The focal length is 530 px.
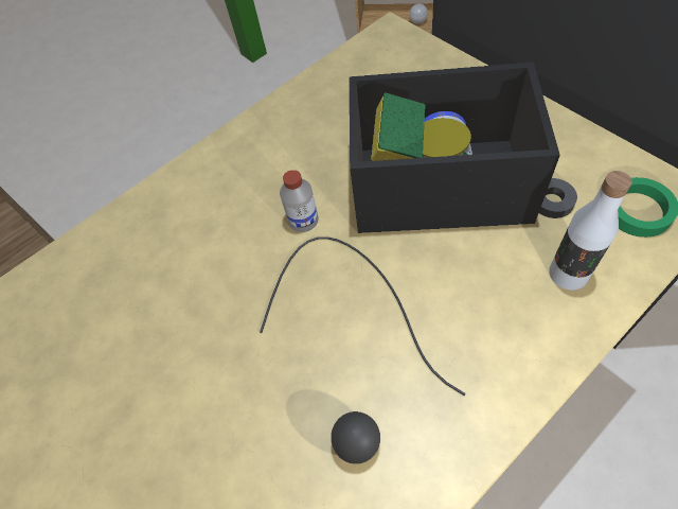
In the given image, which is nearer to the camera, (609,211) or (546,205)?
(609,211)

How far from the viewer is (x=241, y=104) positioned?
2496 mm

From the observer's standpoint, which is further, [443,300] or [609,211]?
[443,300]

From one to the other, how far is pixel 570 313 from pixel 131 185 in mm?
1977

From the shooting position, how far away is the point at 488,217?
35.01 inches

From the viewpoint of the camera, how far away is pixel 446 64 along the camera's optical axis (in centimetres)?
113.2

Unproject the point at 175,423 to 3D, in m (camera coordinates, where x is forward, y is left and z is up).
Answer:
(0.785, 0.241, -0.249)

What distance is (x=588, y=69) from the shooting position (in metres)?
1.138

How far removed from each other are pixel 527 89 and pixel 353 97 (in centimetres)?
28.2

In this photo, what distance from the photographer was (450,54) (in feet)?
3.761

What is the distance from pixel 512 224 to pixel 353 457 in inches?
18.49

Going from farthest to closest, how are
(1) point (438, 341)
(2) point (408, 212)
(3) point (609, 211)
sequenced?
1. (2) point (408, 212)
2. (1) point (438, 341)
3. (3) point (609, 211)

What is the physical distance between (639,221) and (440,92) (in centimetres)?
38.4

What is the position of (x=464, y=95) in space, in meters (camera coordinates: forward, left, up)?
(0.909, -0.214, 0.270)

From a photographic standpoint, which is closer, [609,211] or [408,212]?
[609,211]

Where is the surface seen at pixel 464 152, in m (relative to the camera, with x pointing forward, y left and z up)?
(0.866, -0.204, 0.166)

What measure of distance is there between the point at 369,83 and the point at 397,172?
7.54 inches

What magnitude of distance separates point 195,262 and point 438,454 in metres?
0.507

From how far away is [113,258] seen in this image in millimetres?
953

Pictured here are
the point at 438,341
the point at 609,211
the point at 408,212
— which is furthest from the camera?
the point at 408,212

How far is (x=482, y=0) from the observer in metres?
1.235

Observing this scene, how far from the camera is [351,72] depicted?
3.767 ft

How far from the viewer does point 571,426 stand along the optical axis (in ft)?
5.271
